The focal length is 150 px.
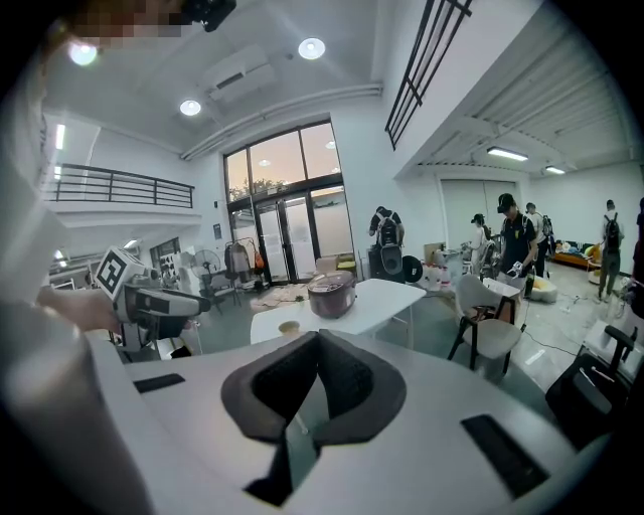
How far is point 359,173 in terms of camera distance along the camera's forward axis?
330.3cm

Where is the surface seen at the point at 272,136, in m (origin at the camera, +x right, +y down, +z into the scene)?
(-1.426, -3.486, 3.715)

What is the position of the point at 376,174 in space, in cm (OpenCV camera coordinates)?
(131.5, -189.3, 323.6)

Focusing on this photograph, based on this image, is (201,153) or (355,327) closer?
(355,327)

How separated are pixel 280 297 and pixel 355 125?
4633mm

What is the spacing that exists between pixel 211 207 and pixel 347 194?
399.3 cm

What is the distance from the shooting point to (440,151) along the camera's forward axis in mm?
2183

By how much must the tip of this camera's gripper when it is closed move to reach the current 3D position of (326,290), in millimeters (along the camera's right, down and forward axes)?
(37, 134, 688)

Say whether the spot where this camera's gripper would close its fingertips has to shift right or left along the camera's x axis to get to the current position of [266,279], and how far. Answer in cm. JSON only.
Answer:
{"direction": "left", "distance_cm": 157.3}

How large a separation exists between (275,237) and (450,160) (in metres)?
4.862

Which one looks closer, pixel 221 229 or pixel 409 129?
pixel 409 129

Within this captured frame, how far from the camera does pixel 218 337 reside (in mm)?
2013

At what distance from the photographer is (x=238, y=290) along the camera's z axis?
4.107 metres

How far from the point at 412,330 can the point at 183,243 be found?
652.7cm

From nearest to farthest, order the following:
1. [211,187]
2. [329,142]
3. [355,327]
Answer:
[355,327], [329,142], [211,187]

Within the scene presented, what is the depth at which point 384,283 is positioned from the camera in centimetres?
132.1

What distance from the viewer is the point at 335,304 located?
80.1cm

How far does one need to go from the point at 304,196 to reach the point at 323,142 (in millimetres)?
1604

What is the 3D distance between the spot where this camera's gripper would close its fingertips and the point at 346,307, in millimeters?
792

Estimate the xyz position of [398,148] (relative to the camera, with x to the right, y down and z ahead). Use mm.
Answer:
(1499, -2048, 2397)

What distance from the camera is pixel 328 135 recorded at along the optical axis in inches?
138.45

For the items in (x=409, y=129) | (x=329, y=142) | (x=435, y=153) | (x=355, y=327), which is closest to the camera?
(x=355, y=327)

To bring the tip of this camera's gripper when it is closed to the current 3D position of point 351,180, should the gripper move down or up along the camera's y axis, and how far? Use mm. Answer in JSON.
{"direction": "up", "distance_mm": 1809}

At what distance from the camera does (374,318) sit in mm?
800

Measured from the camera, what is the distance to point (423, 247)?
327.4cm

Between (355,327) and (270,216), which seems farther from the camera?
(270,216)

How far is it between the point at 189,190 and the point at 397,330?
6437 millimetres
